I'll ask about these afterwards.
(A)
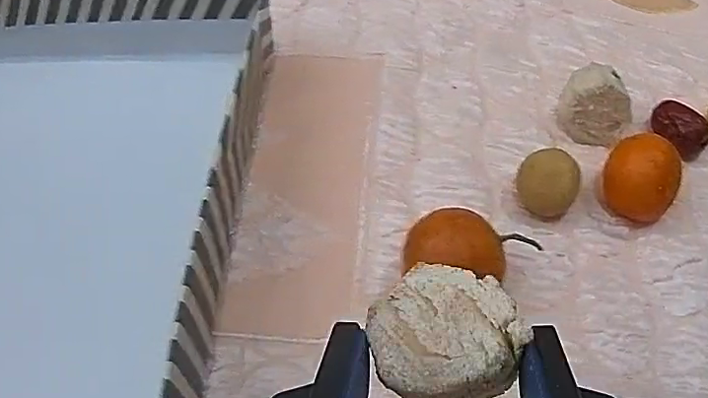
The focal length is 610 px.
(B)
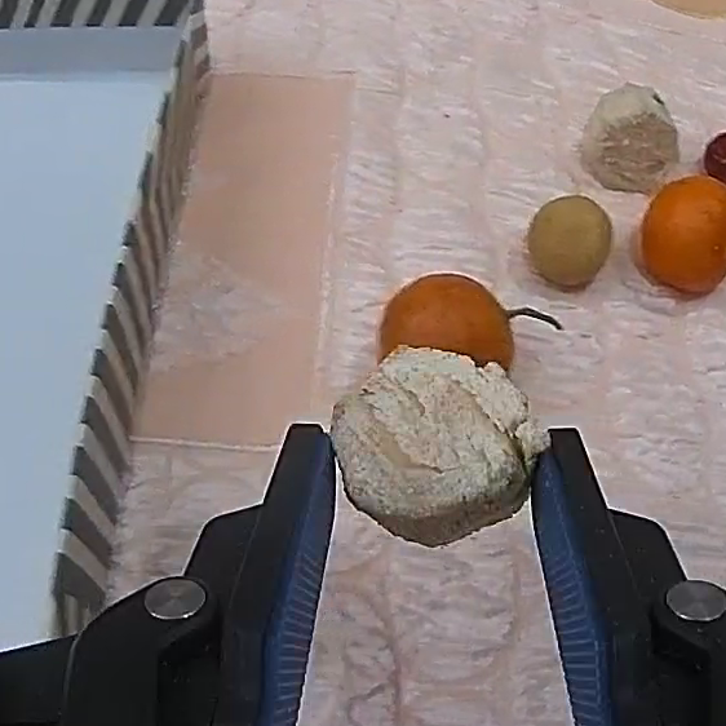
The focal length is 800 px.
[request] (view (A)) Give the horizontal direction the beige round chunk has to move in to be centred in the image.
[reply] left
